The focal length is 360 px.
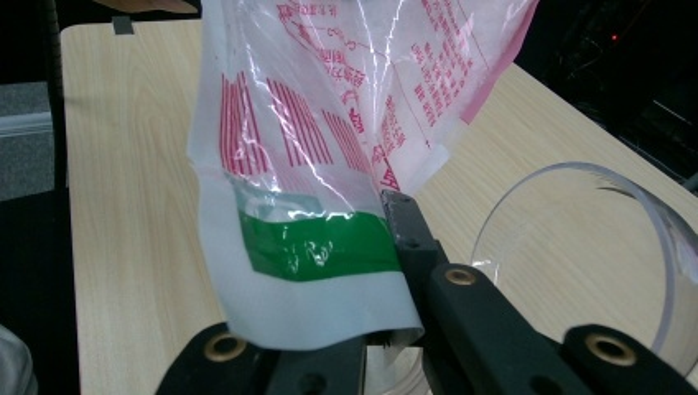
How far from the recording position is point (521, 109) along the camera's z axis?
47.6cm

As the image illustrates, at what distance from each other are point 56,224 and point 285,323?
0.393 meters

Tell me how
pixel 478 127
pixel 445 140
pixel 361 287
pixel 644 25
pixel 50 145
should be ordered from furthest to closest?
pixel 644 25 > pixel 50 145 > pixel 478 127 > pixel 445 140 > pixel 361 287

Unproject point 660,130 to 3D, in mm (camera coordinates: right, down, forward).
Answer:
(1480, -314, 1682)

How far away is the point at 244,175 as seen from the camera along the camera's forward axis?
8.3 cm

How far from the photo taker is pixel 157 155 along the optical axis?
0.319 meters

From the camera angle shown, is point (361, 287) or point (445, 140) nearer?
point (361, 287)

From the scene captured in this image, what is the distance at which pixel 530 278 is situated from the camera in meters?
0.295

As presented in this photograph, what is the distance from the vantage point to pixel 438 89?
0.471ft

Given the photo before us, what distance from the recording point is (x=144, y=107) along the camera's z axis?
0.357 metres

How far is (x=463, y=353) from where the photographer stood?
61mm

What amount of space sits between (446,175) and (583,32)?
1.723 metres

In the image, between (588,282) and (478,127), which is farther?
(478,127)

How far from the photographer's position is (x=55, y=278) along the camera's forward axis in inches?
12.45

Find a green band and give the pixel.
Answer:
(318,242)

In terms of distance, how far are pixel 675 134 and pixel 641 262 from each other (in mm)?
1839

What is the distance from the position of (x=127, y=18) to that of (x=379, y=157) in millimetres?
490

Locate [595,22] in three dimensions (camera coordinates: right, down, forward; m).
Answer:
(1.116, -0.792, 1.606)
